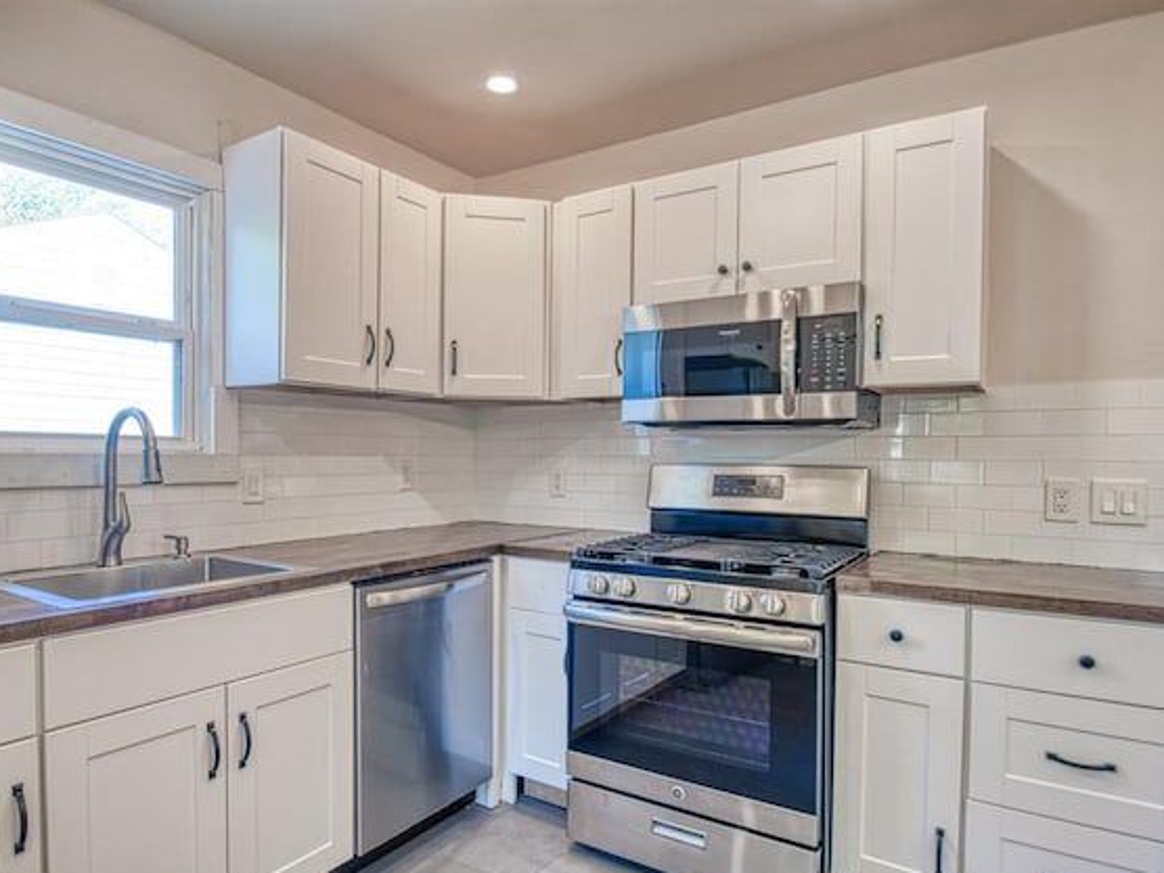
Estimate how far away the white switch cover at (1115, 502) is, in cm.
219.5
